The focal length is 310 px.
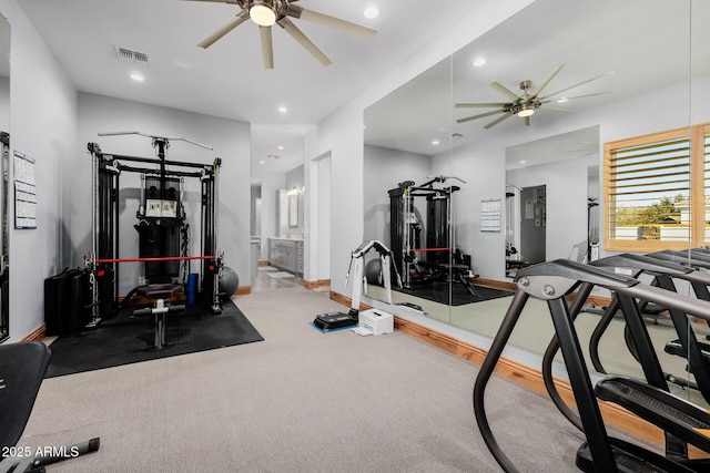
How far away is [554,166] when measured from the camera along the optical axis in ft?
8.09

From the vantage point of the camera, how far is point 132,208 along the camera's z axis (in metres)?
4.80

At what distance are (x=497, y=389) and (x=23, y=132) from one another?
182 inches

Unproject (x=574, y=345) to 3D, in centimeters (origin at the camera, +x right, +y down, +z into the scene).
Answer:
(78, 39, 110)

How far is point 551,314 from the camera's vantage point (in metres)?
1.16

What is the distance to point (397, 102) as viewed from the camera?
380cm

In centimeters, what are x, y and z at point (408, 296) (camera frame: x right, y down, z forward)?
(67, 75, 389)

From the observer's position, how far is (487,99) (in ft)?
9.68

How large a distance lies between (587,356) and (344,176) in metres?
3.64

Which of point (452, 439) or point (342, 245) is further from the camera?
point (342, 245)

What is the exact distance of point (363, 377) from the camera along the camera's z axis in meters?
2.41

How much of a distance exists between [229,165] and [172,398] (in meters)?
4.22

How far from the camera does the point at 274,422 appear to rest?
1.84 metres

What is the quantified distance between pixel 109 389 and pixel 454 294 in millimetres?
2961

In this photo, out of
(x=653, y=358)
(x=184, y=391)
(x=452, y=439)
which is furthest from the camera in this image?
(x=184, y=391)

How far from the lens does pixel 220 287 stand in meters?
4.66

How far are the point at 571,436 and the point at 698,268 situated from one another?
1.17m

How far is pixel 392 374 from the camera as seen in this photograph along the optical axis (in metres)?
2.46

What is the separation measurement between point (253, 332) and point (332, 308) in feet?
4.52

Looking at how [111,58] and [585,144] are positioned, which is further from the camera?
[111,58]

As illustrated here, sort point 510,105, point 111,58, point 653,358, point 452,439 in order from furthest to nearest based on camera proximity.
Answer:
point 111,58 > point 510,105 > point 452,439 > point 653,358

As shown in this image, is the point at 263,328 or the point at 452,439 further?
the point at 263,328

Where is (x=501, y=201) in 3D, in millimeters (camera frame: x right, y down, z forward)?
(1391, -336, 2936)
